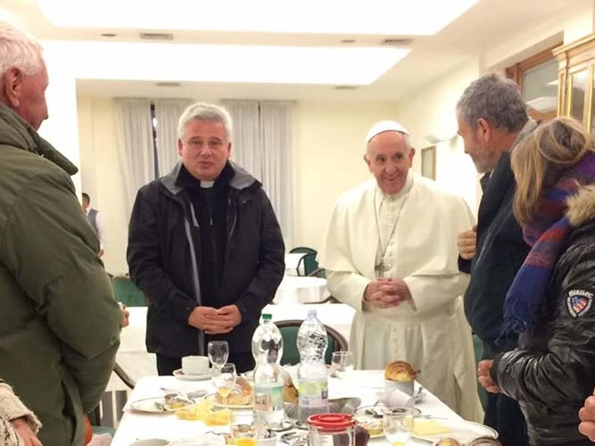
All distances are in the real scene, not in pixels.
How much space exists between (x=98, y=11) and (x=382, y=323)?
141 inches

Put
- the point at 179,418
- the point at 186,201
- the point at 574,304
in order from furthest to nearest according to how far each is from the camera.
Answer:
the point at 186,201
the point at 179,418
the point at 574,304

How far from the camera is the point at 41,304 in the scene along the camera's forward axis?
1468mm

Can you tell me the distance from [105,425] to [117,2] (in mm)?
3073

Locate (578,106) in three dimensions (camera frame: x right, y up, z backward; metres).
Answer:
(1.75, 0.73, -3.66)

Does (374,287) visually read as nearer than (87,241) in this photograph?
No

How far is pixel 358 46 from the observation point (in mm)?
5637

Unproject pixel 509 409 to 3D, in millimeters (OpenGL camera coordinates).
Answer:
(749, -659, -2079)

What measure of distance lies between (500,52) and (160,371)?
176 inches

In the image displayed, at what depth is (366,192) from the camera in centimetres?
308

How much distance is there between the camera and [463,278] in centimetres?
272

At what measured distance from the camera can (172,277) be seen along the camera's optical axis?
2615 mm

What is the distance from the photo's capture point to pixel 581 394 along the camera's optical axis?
4.56 ft

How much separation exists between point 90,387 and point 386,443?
0.84 meters

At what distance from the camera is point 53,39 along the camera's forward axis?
18.3ft

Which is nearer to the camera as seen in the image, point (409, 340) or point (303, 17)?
point (409, 340)

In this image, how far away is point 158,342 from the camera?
2.60m

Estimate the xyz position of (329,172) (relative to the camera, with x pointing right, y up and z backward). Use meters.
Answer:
(0.49, 0.77, -9.10)

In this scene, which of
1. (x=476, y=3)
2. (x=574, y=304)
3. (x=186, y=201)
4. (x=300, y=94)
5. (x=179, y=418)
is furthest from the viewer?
(x=300, y=94)

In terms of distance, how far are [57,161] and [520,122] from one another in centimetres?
168

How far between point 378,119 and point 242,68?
302 centimetres

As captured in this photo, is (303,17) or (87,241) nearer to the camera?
(87,241)

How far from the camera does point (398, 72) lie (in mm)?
6869
